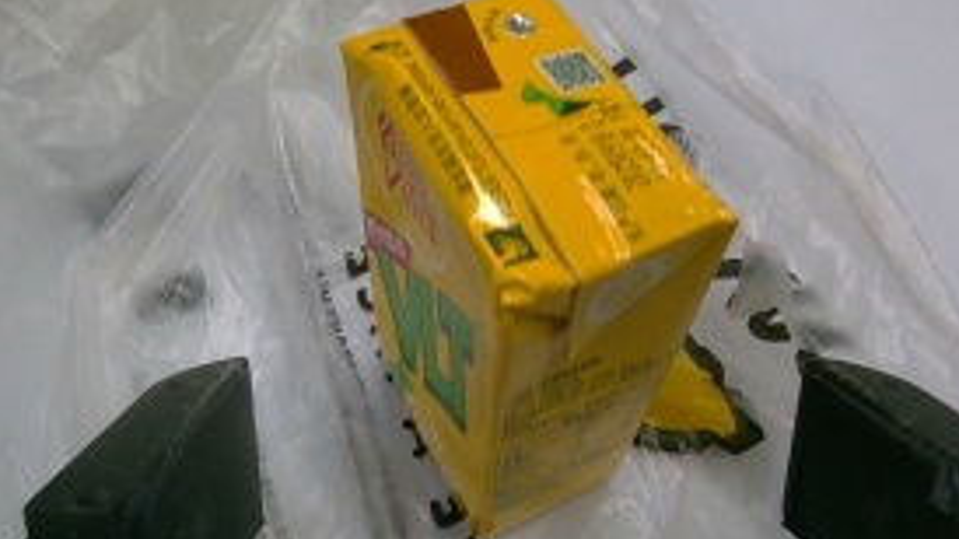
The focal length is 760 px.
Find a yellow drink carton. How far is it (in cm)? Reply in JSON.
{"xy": [547, 225], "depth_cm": 11.0}
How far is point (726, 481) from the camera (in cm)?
20.4
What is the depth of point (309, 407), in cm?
21.0
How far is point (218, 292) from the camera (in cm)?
22.8
